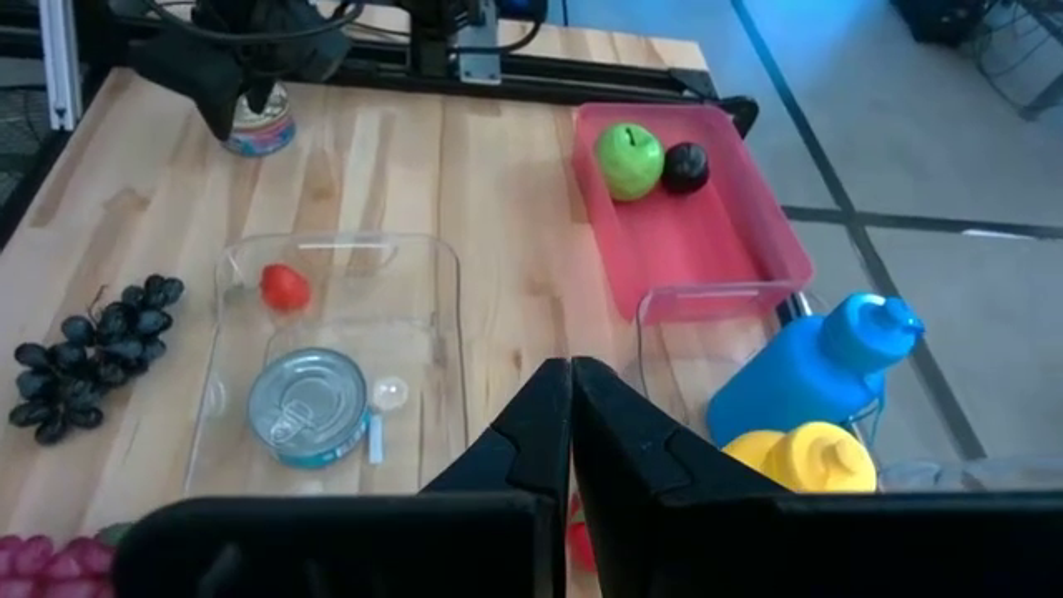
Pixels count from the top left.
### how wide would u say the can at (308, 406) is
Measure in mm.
Something like 83 millimeters.

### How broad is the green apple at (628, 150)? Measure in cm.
Roughly 7.3 centimeters.

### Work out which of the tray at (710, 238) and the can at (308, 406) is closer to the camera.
Looks like the can.

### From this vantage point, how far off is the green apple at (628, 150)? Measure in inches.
It's roughly 22.2 inches from the lens.

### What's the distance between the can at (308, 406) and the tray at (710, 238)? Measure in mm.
approx 447 millimeters

